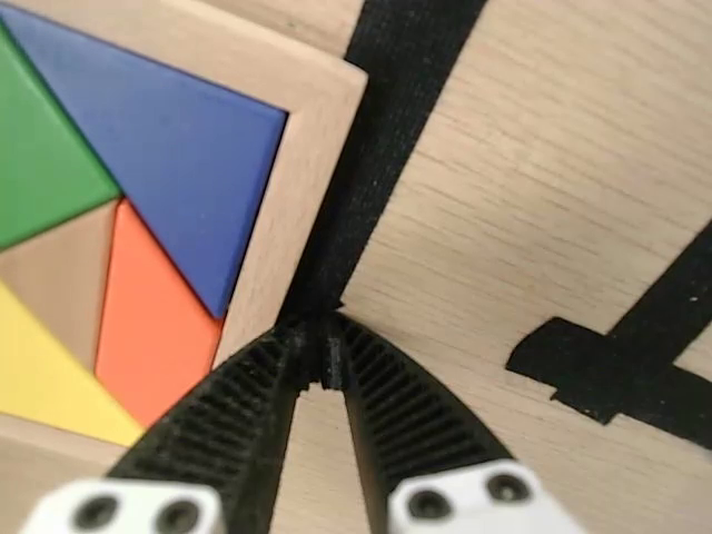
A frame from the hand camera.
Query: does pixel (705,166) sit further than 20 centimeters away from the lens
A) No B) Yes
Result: A
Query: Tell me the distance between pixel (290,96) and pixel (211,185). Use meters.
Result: 0.023 meters
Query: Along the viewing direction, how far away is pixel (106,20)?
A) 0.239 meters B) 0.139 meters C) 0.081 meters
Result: C
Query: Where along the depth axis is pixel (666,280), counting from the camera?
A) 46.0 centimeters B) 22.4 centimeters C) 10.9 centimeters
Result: C
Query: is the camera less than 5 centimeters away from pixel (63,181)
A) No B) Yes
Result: A
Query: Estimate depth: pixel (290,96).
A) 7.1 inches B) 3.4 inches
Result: B
